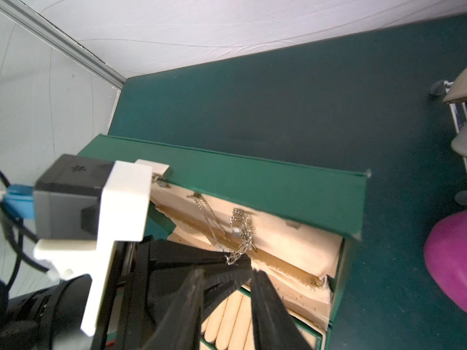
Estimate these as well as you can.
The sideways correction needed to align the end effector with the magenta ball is 18.2 cm to the right.
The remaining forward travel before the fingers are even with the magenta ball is 5.3 cm.
